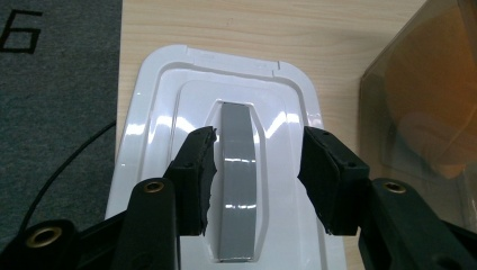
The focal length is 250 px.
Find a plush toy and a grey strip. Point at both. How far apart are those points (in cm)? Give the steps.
Plush toy: pixel (431, 71), depth ≈ 18.2 cm
Grey strip: pixel (239, 210), depth ≈ 17.0 cm
Offset in the image plane ≈ 17.6 cm
Depth offset = 18.2 − 17.0 = 1.2 cm
Total distance = √(offset in the image plane² + depth offset²) = √(17.6² + 1.2²) = 17.6 cm
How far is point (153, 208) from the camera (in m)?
0.061
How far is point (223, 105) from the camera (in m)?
0.217
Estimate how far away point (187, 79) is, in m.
0.225
